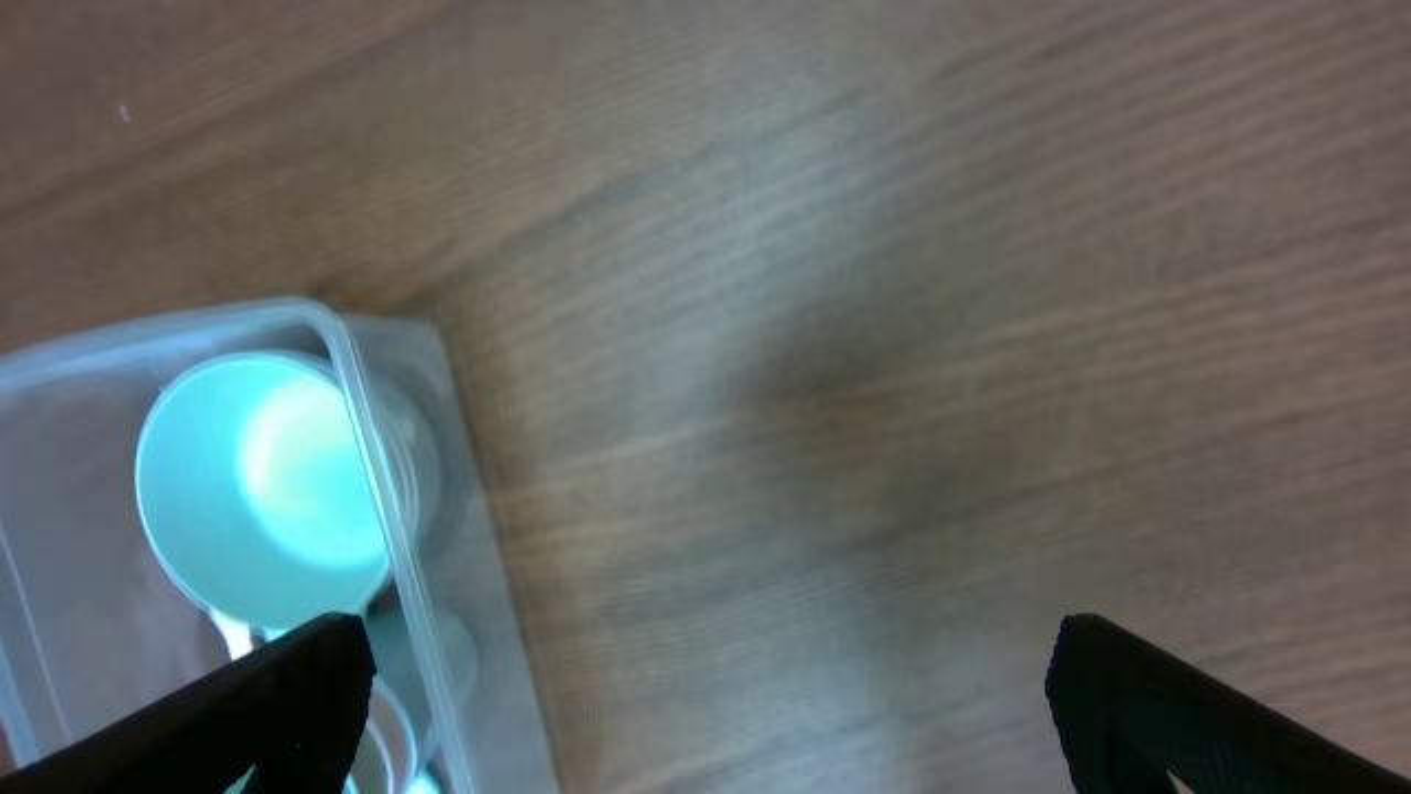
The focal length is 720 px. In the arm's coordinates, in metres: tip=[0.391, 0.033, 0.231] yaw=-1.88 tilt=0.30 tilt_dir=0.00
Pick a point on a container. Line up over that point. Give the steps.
Container: pixel (95, 605)
Going straight down, the gripper lands at: (750, 398)
Offset right in the image ≈ -0.327 m
Offset up in the image ≈ -0.110 m
Image right, in the arm's axes = (cos(yaw), sin(yaw)) = (cos(-1.88), sin(-1.88)) = (-0.304, -0.953)
Image up, in the arm's axes = (-sin(yaw), cos(yaw)) = (0.953, -0.304)
Move = offset right × image right + offset up × image up = -0.327 × (-0.304, -0.953) + (-0.110) × (0.953, -0.304) = (-0.005, 0.345) m
Goal = tip + move = (0.391, 0.033) + (-0.005, 0.345) = (0.386, 0.378) m
Length of the move = √((-0.005)² + 0.345²) = 0.345 m
Lined up before moving (within 0.02 m)? 0.345 ≥ 0.02, so no
